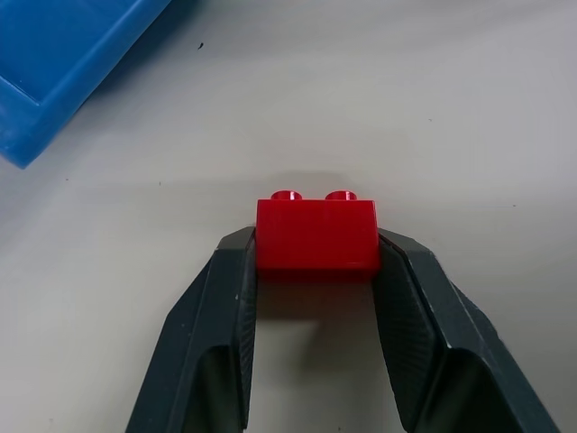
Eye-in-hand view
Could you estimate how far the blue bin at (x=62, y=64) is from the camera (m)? 0.095
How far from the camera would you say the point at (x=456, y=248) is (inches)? 3.7
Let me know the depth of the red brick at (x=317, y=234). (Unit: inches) 3.6
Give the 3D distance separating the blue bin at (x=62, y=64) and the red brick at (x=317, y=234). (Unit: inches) 3.2
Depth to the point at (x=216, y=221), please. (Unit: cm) 10.2
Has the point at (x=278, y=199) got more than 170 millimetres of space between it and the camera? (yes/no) no
